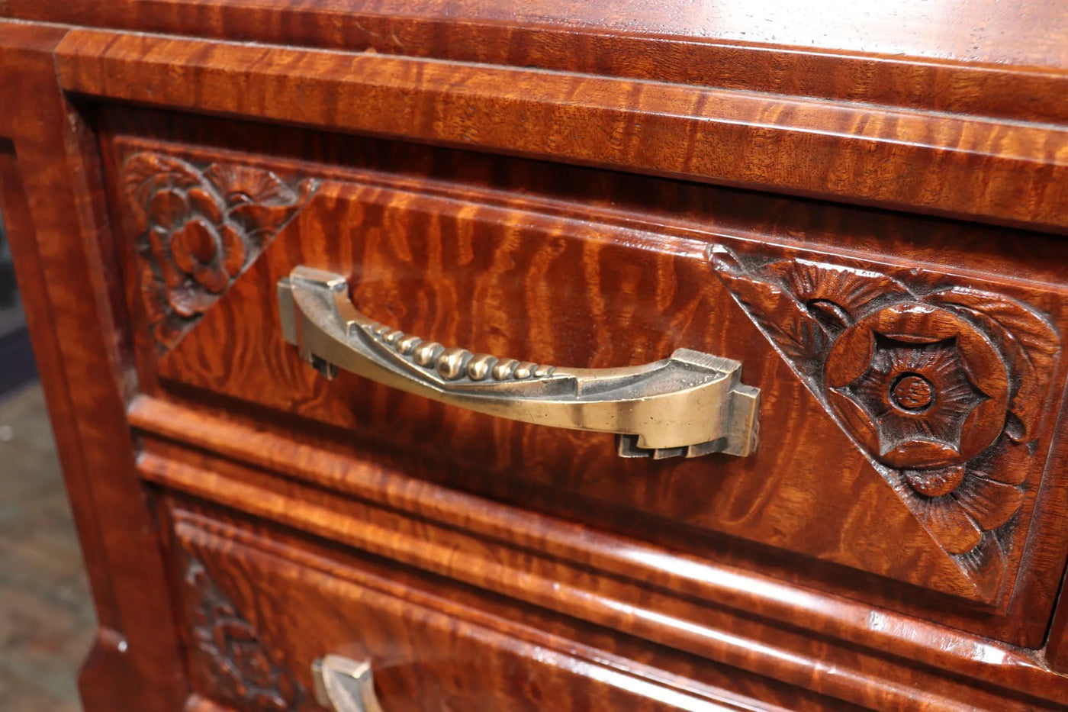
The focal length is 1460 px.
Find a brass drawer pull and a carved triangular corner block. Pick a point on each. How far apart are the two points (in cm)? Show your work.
Brass drawer pull: pixel (530, 391), depth: about 42.1 cm
Carved triangular corner block: pixel (915, 386), depth: about 40.3 cm
Gap in the image plane: about 10.6 cm
Depth gap = 42.1 - 40.3 = 1.8 cm
Distance = sqrt(gap in the image plane^2 + depth gap^2) = sqrt(10.6^2 + 1.8^2) = 10.8 cm
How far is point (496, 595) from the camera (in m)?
0.497
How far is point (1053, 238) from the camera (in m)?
0.380
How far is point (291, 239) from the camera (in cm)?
46.8
